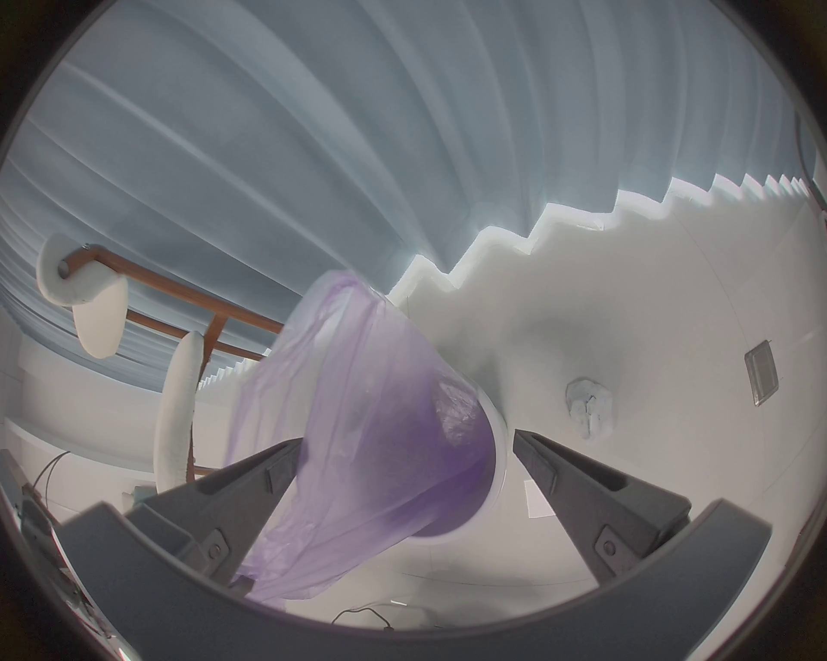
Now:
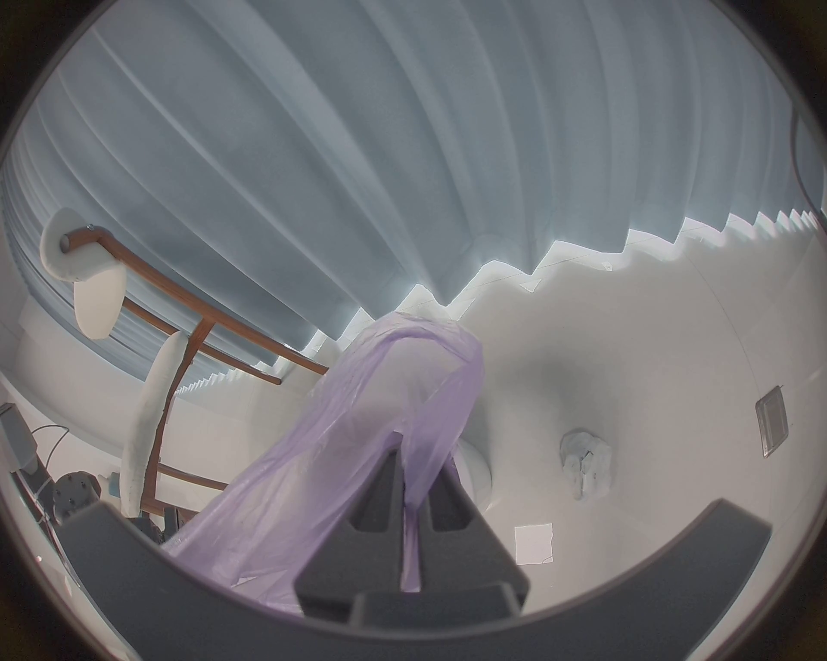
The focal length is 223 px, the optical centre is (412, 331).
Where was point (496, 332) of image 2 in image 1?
[499, 294]
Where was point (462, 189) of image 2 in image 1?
[458, 160]
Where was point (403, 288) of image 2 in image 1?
[404, 260]
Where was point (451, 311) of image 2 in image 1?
[452, 278]
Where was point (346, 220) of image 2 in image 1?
[345, 199]
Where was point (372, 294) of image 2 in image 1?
[376, 269]
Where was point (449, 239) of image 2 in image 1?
[447, 209]
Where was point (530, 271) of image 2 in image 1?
[526, 234]
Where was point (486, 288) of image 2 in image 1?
[484, 253]
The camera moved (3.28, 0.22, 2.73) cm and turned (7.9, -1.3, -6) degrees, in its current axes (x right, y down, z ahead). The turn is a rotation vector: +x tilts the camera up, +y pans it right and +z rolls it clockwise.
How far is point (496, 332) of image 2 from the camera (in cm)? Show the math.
Match in image 1: (499, 294)
Lens distortion: small
With the camera's turn undone = (499, 294) rotated by (-7.9, 1.3, 6) degrees = (506, 334)
Disparity in x = 506 - 496 = 10 px
Pixels from centre = 506 - 412 = 94 px
Depth = (focal length * move right - pixels from centre * move ahead) / disparity = (223 * 3.28 - 94 * 2.73) / 10 = (731.44 - 256.62) / 10 = 474.82 / 10 = 47.5 cm
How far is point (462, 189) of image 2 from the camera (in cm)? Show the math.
Match in image 1: (458, 160)
Lens distortion: too large to triangulate
Estimated depth: about 37.4 cm
